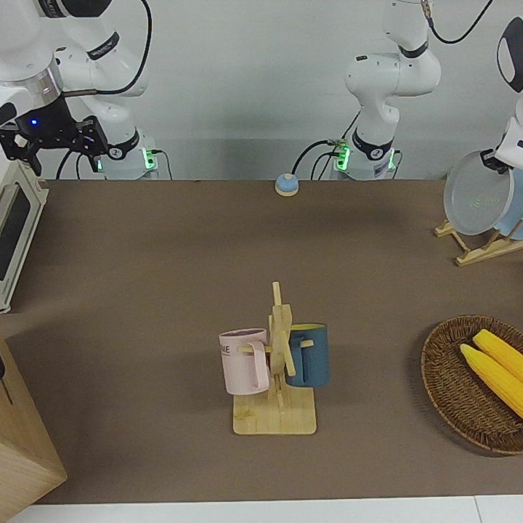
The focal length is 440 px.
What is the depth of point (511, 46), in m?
0.666
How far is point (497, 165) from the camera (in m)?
0.872
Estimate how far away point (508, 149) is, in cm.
73.7
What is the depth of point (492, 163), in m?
0.851
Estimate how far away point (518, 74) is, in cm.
66.6
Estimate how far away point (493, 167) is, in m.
0.872
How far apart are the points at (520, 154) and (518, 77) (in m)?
0.125
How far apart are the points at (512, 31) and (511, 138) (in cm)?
16.2
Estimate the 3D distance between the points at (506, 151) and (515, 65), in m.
0.135
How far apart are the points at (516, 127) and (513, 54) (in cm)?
11.9
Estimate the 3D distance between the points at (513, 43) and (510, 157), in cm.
17.3
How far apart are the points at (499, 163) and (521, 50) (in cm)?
27.5
